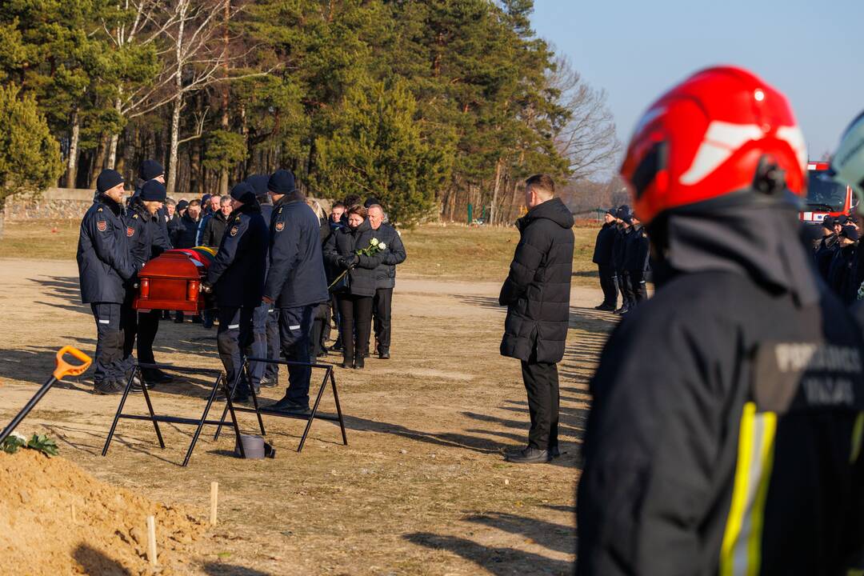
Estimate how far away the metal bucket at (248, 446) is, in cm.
800.0
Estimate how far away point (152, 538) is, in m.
5.371
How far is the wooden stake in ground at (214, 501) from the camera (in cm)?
624.2
